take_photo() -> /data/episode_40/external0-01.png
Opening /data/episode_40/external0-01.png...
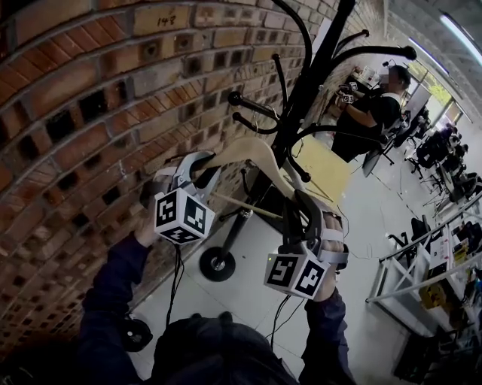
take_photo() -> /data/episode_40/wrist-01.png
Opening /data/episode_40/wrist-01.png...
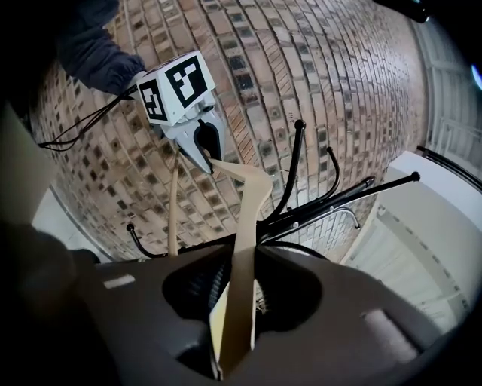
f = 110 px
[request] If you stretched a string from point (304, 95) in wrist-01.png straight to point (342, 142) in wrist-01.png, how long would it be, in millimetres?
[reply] 278 mm.
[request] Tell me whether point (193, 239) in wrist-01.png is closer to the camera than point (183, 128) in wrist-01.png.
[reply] No.
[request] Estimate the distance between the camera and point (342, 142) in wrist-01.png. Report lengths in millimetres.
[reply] 389 mm.
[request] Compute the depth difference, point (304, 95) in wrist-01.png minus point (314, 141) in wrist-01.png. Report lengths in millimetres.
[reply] -86 mm.
